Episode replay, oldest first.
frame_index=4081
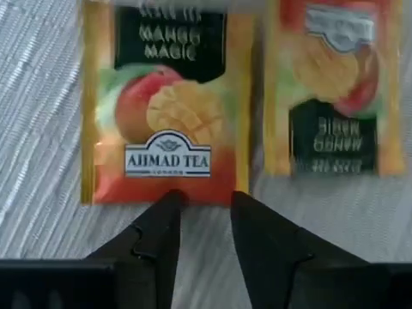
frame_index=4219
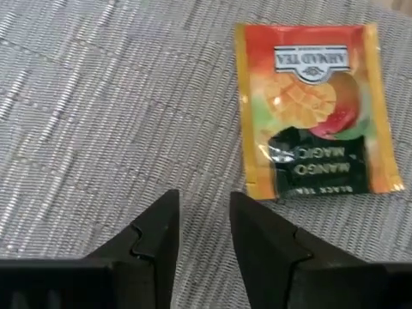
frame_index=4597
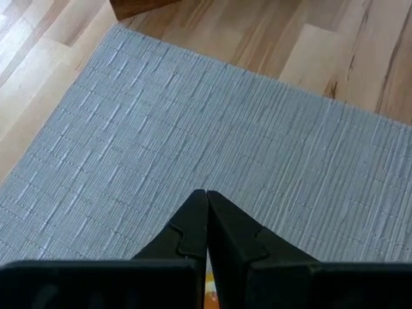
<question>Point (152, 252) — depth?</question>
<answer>5.9 centimetres.</answer>
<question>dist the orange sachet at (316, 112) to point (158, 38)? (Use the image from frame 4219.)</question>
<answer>7.5 centimetres or so.</answer>
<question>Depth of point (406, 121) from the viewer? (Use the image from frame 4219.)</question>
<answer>13.3 centimetres from the camera.</answer>
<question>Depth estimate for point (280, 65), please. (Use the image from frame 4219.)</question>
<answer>12.4 centimetres.</answer>
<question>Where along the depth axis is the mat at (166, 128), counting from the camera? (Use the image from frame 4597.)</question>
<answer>Approximately 26.8 centimetres.</answer>
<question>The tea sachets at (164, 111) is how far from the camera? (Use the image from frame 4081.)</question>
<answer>10.6 centimetres from the camera.</answer>
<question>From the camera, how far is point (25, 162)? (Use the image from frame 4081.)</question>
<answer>Close to 10.0 centimetres.</answer>
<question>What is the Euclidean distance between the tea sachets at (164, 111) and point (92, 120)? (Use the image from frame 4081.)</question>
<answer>Best guess: 2.8 centimetres.</answer>
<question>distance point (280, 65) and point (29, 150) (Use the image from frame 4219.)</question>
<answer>I'd say 11.1 centimetres.</answer>
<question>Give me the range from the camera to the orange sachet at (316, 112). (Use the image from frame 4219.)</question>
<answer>About 12.3 centimetres.</answer>
